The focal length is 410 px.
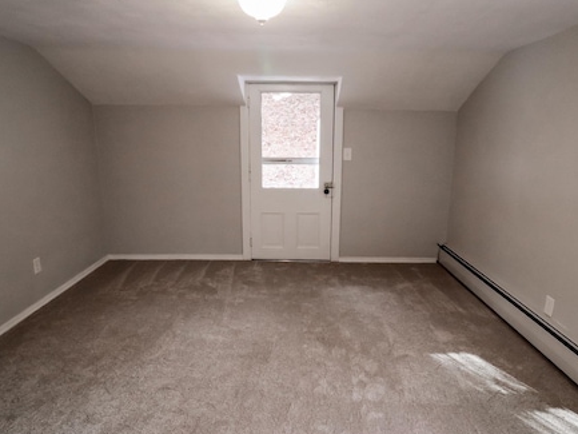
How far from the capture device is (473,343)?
8.91ft

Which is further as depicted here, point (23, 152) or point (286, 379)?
point (23, 152)

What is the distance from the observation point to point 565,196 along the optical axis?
8.28 ft

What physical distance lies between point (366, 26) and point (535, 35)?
114cm

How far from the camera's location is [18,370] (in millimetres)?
2361

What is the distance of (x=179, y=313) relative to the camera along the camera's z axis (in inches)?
125

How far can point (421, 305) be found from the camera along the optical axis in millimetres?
3343

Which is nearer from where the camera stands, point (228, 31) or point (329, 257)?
point (228, 31)

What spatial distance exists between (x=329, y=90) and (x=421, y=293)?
2133 millimetres

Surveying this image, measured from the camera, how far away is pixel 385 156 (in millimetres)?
4277

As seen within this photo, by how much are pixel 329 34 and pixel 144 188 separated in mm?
2536

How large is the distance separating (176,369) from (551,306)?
239 cm

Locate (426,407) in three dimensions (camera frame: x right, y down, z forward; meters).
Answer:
(0.70, 0.97, 2.07)

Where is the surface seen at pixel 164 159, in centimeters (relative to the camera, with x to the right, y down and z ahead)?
(-130, -60, 426)

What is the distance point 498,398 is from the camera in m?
2.14

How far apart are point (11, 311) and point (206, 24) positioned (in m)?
2.44

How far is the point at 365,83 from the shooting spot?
3828 mm

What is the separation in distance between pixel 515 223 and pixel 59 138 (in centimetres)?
382

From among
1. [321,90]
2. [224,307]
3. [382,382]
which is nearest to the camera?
[382,382]

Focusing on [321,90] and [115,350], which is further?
[321,90]

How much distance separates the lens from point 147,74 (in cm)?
367

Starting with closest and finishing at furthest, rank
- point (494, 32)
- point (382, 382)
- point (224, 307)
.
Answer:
point (382, 382), point (494, 32), point (224, 307)

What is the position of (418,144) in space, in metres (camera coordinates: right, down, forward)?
(1.34, -0.75, 4.26)
